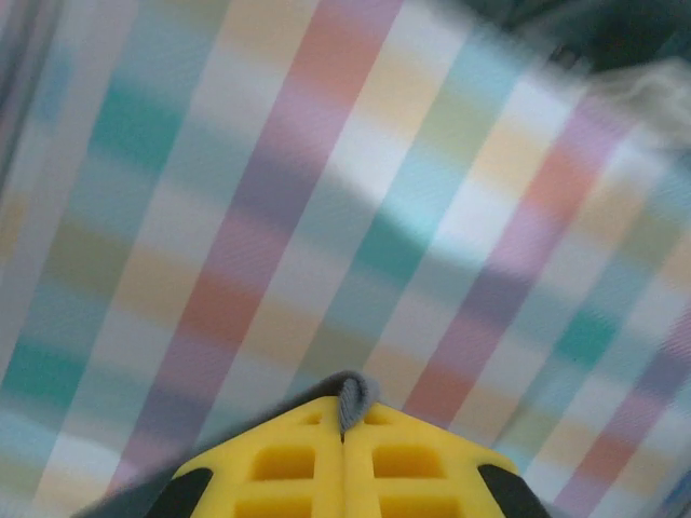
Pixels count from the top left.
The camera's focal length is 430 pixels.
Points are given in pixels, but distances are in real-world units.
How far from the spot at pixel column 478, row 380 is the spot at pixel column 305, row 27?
54.1cm
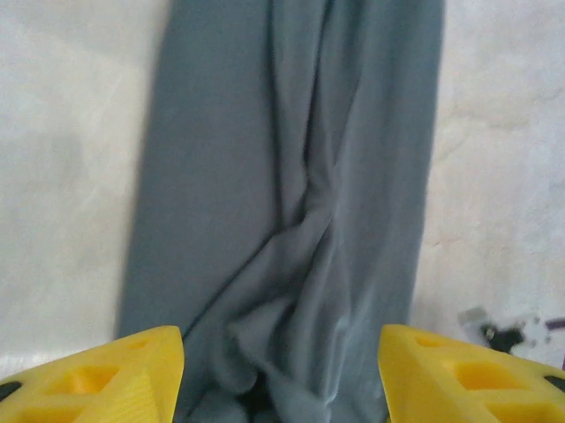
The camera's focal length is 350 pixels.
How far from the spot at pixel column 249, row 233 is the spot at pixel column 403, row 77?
17.4cm
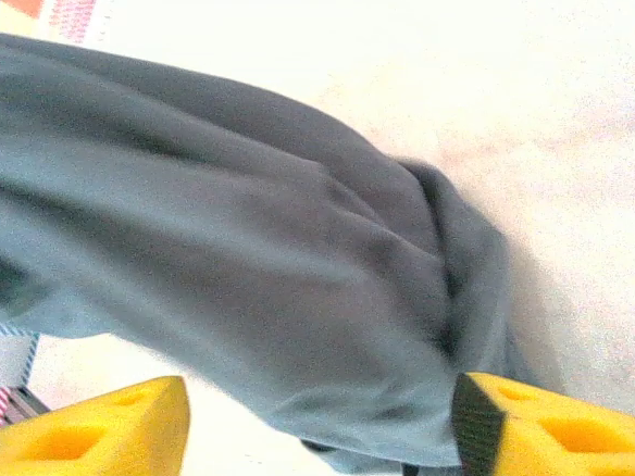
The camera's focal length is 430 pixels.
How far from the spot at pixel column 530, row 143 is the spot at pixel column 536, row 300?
10.3cm
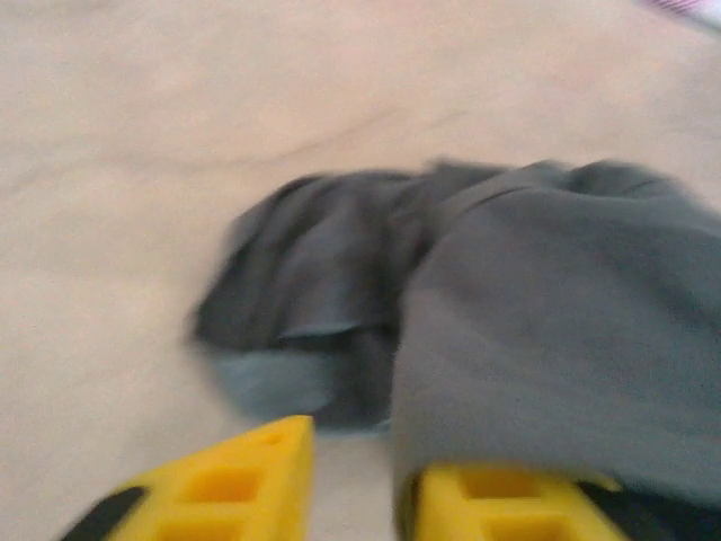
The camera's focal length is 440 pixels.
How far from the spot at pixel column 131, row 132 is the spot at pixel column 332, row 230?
13.3cm
